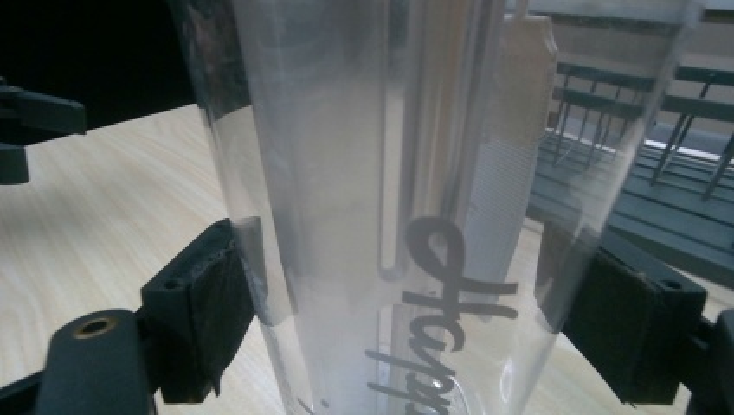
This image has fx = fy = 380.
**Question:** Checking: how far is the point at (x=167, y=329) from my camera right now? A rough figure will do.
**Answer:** 6cm.

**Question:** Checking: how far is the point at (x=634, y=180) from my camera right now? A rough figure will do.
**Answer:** 28cm.

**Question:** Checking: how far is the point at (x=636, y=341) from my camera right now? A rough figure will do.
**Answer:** 7cm.

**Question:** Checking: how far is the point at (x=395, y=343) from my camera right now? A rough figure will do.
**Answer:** 7cm.

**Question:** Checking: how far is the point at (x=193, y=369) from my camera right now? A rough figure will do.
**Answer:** 7cm.

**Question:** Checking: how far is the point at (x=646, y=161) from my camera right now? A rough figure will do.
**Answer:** 29cm.

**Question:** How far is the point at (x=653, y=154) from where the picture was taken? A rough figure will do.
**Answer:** 30cm.

